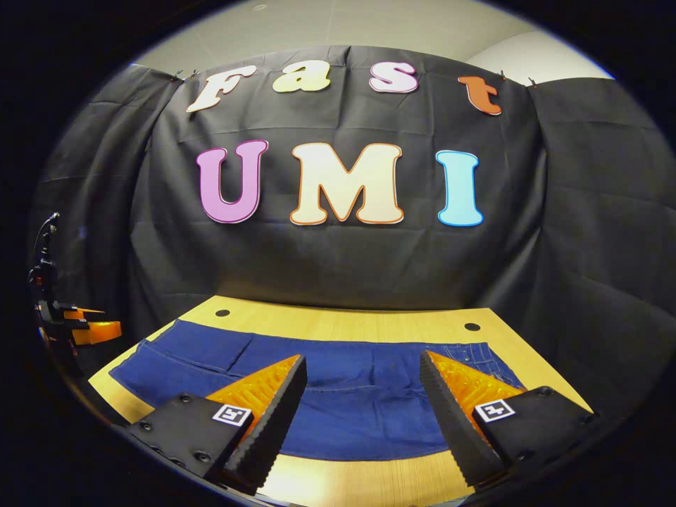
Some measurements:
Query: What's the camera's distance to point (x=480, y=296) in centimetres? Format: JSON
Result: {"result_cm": 71.9}
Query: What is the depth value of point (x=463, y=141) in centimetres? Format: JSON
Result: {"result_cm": 59.0}
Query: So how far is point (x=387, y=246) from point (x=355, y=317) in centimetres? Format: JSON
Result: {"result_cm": 28.4}
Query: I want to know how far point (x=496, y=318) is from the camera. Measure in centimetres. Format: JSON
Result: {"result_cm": 61.1}
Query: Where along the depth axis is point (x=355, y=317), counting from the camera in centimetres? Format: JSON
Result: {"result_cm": 71.5}
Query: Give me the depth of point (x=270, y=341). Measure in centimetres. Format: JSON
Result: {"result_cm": 56.1}
